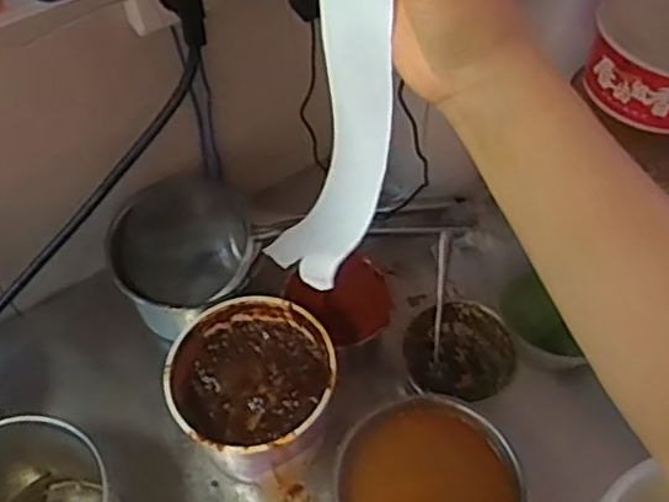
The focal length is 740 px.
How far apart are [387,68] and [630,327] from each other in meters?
0.167

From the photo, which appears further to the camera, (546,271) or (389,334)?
(389,334)

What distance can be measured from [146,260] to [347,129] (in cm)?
49.0

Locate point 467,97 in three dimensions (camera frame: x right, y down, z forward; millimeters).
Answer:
(59, -68, 328)

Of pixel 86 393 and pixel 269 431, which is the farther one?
pixel 86 393

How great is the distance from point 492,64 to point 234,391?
19.77 inches

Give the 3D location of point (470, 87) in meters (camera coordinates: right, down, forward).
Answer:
(0.059, -0.071, 0.322)

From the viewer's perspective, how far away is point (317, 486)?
0.777 meters

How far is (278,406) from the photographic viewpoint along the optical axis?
0.723 m

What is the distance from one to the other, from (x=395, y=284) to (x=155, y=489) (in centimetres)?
36.4

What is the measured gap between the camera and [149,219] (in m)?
0.834

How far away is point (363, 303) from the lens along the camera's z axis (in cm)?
81.6

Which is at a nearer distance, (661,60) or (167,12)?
(167,12)

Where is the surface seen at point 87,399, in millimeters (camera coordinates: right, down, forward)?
(-274, 165, 829)

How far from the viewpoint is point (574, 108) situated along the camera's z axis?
1.087 ft

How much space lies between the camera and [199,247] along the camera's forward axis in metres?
0.836

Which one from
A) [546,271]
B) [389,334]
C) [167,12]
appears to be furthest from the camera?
[389,334]

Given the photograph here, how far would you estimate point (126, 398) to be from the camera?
0.827m

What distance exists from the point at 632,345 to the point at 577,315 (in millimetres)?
30

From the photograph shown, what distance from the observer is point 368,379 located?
3.118 ft

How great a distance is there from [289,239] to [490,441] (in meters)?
0.395

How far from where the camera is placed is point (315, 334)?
28.85 inches

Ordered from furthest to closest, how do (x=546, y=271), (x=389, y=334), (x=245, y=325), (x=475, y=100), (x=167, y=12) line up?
(x=389, y=334) > (x=245, y=325) > (x=167, y=12) > (x=546, y=271) > (x=475, y=100)
